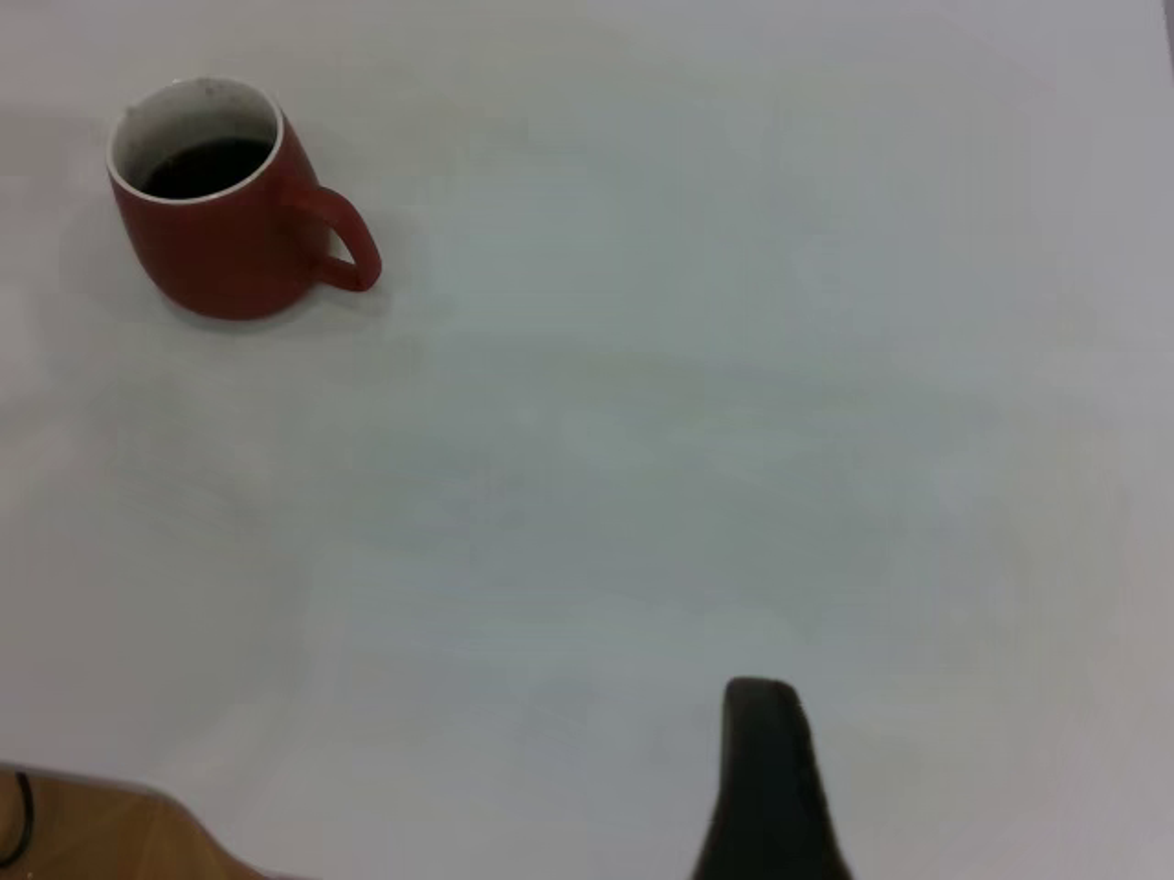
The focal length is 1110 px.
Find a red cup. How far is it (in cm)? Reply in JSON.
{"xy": [239, 252], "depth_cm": 51.9}
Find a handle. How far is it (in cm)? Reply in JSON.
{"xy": [356, 275], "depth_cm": 55.3}
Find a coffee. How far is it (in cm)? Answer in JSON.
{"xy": [213, 165], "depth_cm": 55.2}
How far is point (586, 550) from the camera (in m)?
0.505
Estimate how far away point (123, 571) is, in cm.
49.9
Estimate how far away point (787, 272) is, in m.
0.585
